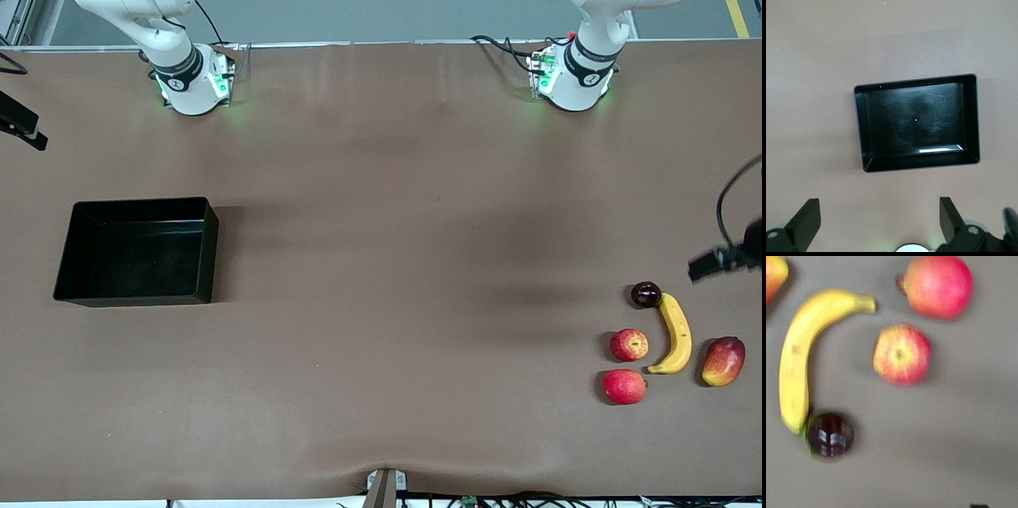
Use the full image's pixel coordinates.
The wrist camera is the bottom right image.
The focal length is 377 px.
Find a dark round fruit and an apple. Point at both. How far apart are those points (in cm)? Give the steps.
Dark round fruit: pixel (829, 433), depth ~ 44.5 cm
Apple: pixel (902, 353), depth ~ 41.8 cm
Difference in the image plane ~ 12.6 cm
Depth difference = 44.5 - 41.8 = 2.7 cm
Distance = sqrt(difference in the image plane**2 + depth difference**2) = sqrt(12.6**2 + 2.7**2) = 12.9 cm
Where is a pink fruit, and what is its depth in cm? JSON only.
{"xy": [936, 284], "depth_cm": 40.2}
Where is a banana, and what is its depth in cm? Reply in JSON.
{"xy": [803, 357], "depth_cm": 45.3}
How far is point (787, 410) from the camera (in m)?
0.462
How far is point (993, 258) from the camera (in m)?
0.462
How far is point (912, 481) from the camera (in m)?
0.497
